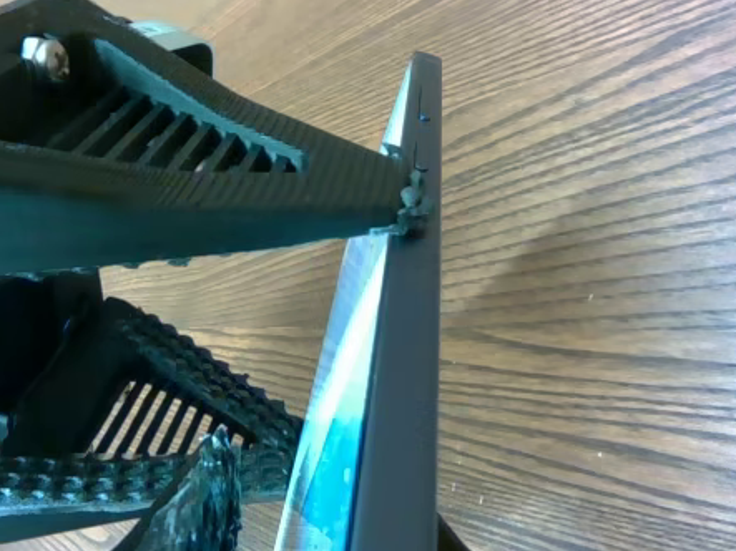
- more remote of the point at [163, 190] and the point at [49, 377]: the point at [49, 377]
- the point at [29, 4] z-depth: 8 cm
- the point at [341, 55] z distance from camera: 38 cm
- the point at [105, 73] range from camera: 9 cm
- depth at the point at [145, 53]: 9 cm
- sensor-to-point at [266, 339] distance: 34 cm
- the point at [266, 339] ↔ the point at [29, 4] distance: 27 cm
